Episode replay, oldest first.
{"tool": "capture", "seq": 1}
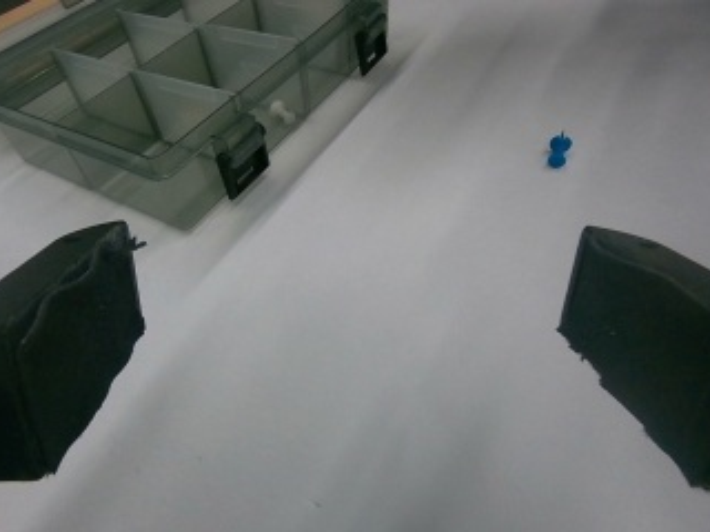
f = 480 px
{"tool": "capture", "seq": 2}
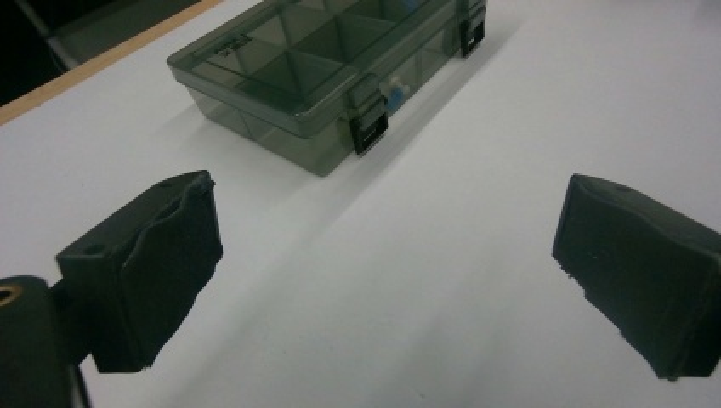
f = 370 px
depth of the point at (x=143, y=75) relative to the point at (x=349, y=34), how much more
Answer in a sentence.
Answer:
The point at (x=143, y=75) is 8.4 cm farther back.
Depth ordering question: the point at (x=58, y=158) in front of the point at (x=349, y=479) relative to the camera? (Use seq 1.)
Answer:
no
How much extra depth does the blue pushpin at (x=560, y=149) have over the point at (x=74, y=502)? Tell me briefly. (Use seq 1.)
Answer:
Around 8.6 cm deeper.
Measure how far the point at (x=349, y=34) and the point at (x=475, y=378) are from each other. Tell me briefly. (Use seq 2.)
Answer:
Estimated: 22.2 cm.
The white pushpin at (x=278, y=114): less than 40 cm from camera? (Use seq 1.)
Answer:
yes
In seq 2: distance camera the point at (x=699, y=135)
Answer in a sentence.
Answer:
The point at (x=699, y=135) sits about 19.0 cm away.
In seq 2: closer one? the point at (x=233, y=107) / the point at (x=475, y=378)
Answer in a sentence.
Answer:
It's the point at (x=475, y=378).
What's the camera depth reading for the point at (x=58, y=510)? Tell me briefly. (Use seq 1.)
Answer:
Somewhere near 13.5 cm.
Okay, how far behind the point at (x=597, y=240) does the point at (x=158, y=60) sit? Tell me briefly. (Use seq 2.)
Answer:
27.2 cm farther.
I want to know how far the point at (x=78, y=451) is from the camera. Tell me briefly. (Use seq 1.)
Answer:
14.6 cm.
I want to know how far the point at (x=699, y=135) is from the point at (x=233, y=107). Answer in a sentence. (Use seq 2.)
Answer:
I get 25.4 cm.
